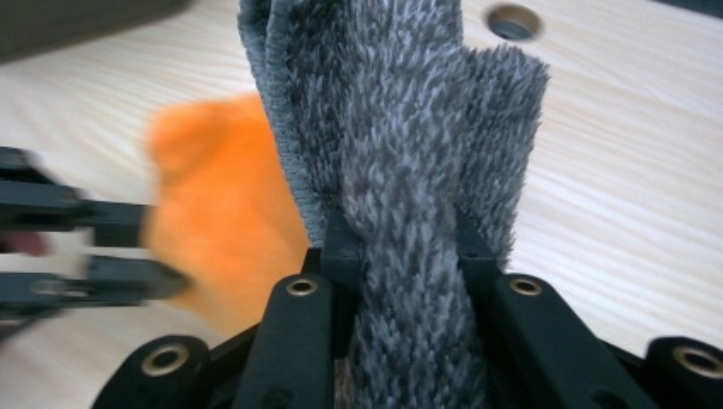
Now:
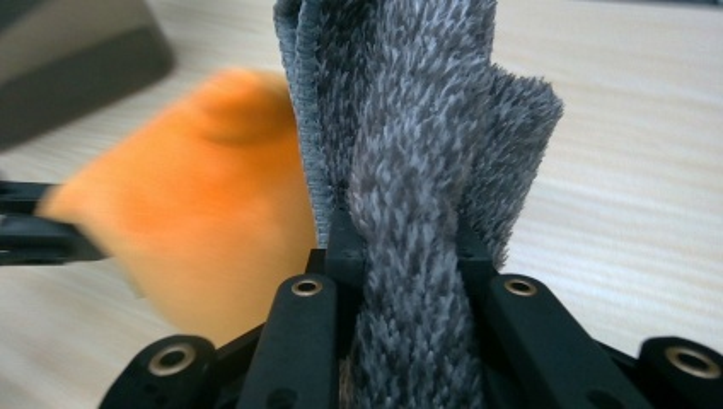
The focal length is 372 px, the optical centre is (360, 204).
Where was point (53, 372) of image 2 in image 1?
[50, 337]
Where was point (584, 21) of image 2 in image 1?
[645, 25]
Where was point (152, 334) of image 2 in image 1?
[166, 307]
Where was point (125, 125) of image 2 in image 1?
[134, 61]
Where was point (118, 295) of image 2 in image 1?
hidden
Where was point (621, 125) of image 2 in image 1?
[675, 144]
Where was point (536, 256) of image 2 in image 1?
[582, 271]
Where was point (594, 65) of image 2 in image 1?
[652, 75]
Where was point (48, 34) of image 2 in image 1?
out of view
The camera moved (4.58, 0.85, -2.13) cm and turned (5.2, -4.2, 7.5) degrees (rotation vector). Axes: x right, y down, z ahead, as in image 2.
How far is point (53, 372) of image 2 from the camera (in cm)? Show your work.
In image 1: (50, 337)
Lens distortion: small
Corrected for the turn = (50, 337) rotated by (-5.2, 4.2, -7.5) degrees = (104, 405)
Shift in x = 104 − 53 = 51 px
Pixels from centre = 104 − 360 = -256 px
Depth = (focal length × move right − pixels from centre × move ahead) ÷ shift = (372 × 4.58 − (-256) × (-2.13)) ÷ 51 = (1703.76 − 545.28) ÷ 51 = 1158.48 ÷ 51 = 22.7 cm
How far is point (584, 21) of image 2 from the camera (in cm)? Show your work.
In image 1: (645, 25)
Lens distortion: small
Corrected for the turn = (645, 25) rotated by (-5.2, 4.2, -7.5) degrees = (652, 19)
Shift in x = 652 − 584 = 68 px
Pixels from centre = 652 − 360 = 292 px
Depth = (focal length × move right − pixels from centre × move ahead) ÷ shift = (372 × 4.58 − 292 × (-2.13)) ÷ 68 = (1703.76 − (-621.96)) ÷ 68 = 2325.72 ÷ 68 = 34.2 cm
